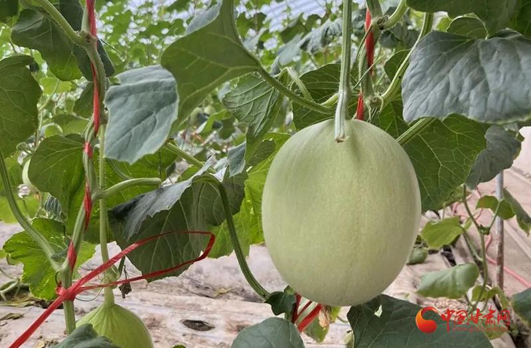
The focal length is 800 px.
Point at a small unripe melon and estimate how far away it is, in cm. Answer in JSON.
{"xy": [340, 212], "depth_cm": 65.5}
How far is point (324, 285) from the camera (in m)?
0.673
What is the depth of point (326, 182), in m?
0.661
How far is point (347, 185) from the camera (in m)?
0.657
